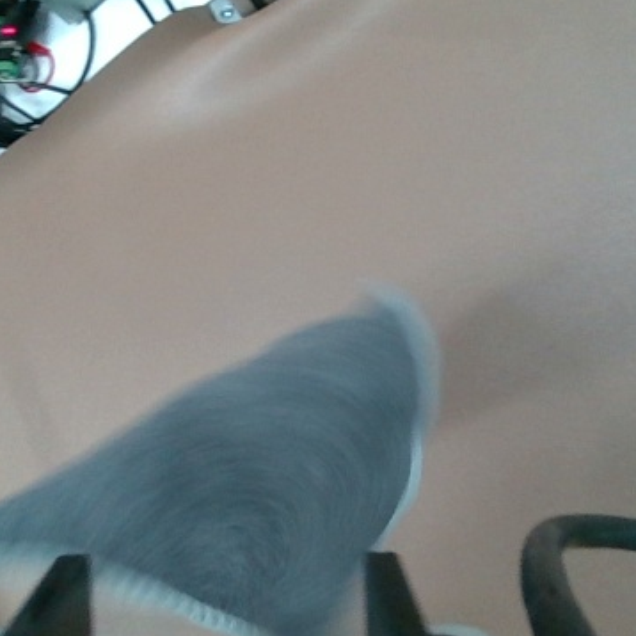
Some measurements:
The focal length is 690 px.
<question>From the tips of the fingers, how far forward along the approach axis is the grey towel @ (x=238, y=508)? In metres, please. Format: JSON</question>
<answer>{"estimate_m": 0.044}</answer>
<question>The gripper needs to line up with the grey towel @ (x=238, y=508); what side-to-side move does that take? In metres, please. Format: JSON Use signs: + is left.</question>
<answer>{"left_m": -0.001}</answer>
